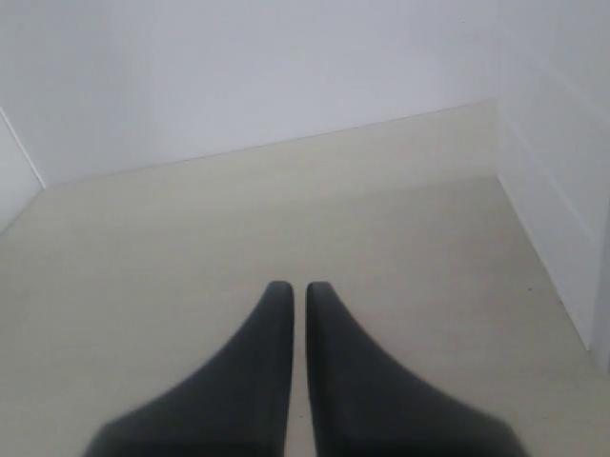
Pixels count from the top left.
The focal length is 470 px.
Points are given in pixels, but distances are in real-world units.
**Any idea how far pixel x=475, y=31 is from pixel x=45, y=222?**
518 millimetres

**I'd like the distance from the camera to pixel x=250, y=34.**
496 millimetres

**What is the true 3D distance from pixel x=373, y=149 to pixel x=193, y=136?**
213 millimetres

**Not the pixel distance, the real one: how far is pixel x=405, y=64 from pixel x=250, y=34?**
171 millimetres

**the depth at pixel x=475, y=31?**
502 millimetres

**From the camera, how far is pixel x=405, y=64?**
518 millimetres

